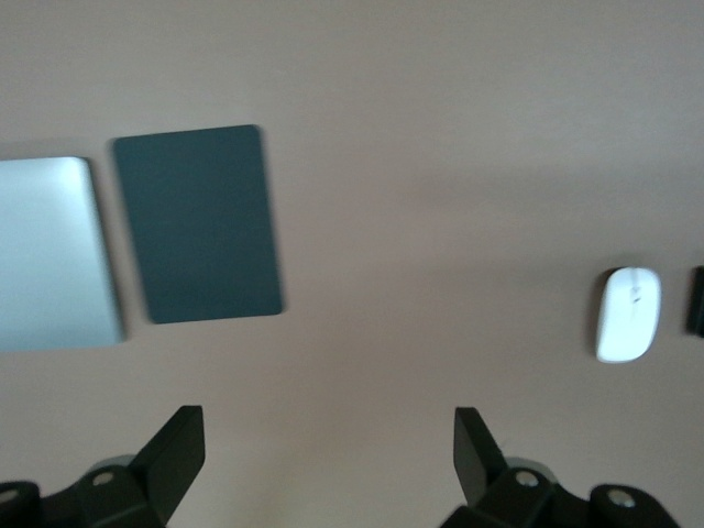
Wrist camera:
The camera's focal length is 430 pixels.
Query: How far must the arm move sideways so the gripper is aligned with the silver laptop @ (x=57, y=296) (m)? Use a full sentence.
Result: The side-to-side move that centers the gripper on the silver laptop @ (x=57, y=296) is 0.322 m to the left.
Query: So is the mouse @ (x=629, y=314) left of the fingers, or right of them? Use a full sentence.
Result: Measured against the claw, the mouse @ (x=629, y=314) lies right.
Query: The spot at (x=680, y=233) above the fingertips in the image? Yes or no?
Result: Yes.
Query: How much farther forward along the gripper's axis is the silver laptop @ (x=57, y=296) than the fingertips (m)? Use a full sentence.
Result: To be level with the silver laptop @ (x=57, y=296), the gripper must still advance 0.308 m.
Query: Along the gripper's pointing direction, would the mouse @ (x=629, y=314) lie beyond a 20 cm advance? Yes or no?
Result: Yes.
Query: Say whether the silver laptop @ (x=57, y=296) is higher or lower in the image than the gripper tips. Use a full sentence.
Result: The silver laptop @ (x=57, y=296) is higher in the image.
